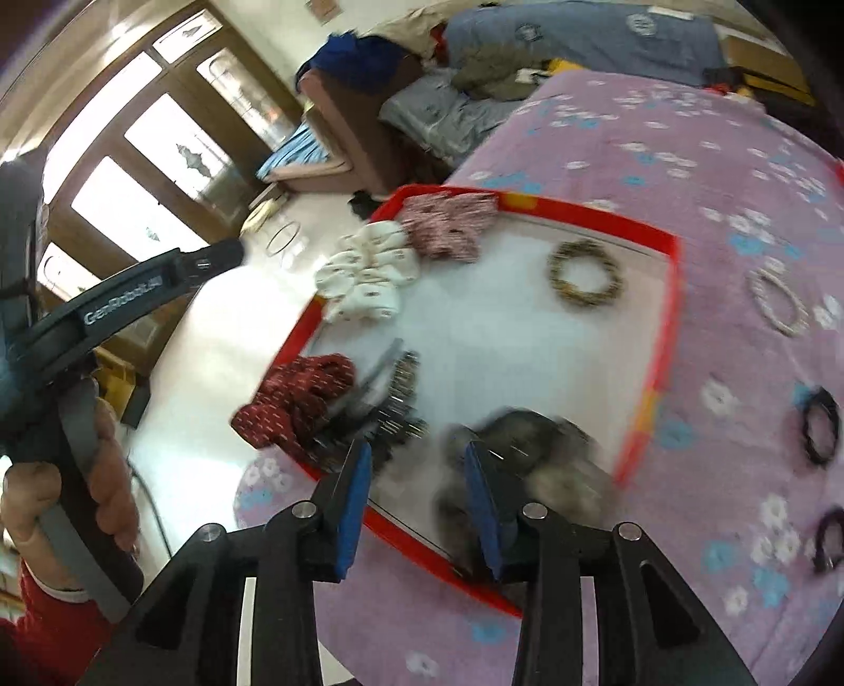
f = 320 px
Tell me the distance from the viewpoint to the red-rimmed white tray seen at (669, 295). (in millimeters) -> 168 millimeters.
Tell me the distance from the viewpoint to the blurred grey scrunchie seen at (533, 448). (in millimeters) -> 132 millimeters.
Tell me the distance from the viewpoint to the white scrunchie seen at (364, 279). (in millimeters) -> 253 millimeters.
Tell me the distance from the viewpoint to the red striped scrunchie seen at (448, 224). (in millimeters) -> 236 millimeters.
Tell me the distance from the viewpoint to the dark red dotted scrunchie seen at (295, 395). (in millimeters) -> 217 millimeters.
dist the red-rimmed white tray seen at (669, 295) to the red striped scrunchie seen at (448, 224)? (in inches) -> My estimate is 7 inches.
